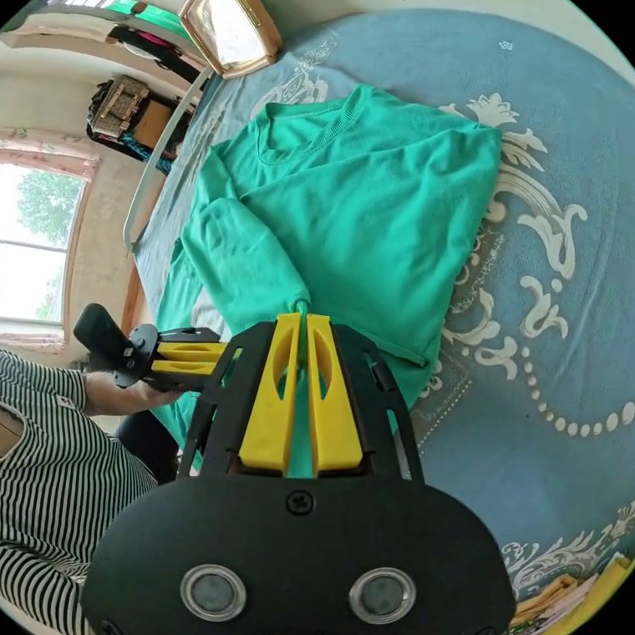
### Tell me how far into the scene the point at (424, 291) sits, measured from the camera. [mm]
220 mm.

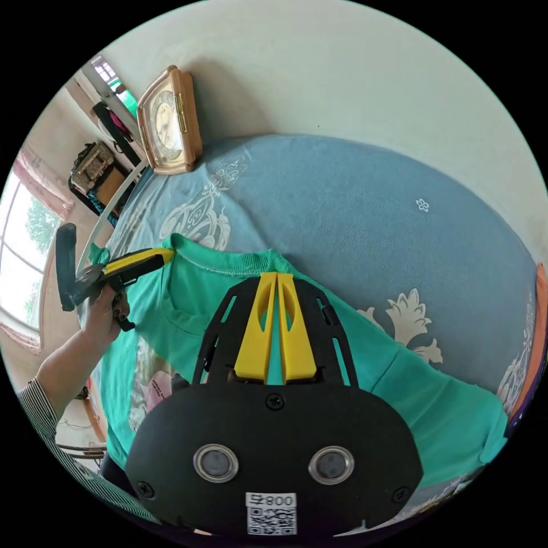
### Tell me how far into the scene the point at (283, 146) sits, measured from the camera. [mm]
334 mm.

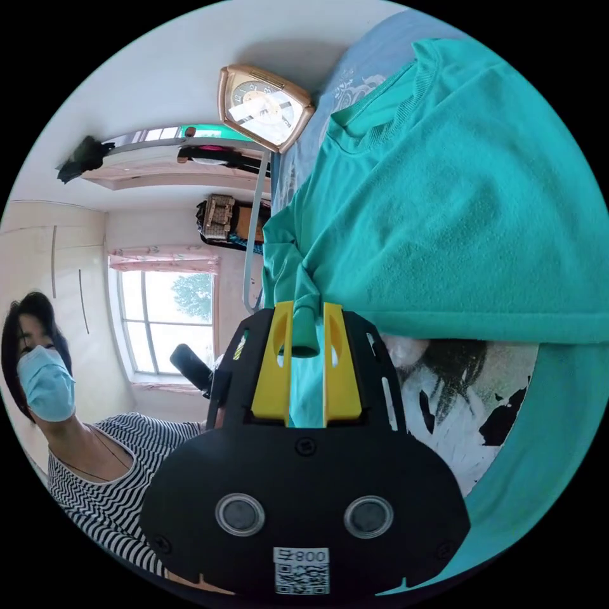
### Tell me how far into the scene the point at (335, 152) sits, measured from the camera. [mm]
281 mm.

